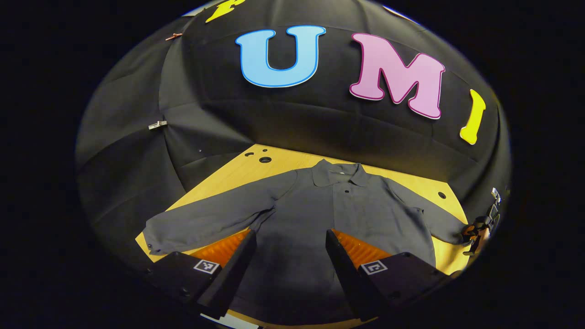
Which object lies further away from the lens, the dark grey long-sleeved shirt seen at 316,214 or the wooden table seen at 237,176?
The wooden table is the farther one.
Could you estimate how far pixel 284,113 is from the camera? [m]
Around 0.531 metres.
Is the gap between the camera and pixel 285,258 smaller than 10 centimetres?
no
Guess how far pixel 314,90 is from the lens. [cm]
I'd estimate 42.3 centimetres.
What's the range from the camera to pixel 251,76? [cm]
Roughly 42.9 centimetres.
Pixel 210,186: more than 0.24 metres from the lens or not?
yes
